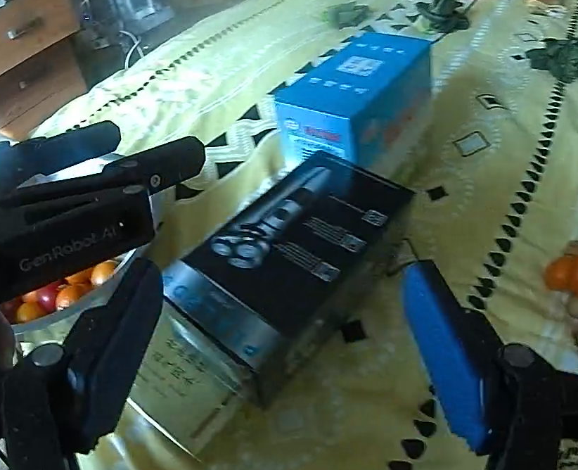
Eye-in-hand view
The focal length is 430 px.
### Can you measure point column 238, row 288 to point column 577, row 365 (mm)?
It's about 277 mm.

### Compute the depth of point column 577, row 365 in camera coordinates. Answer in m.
The camera is 0.284 m from point column 577, row 365.

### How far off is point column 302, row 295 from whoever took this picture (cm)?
About 26.5 cm from the camera.

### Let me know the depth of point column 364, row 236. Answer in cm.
Looks like 29.6 cm.

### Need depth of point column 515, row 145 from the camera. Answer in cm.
46.3 cm.

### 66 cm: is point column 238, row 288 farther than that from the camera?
No.

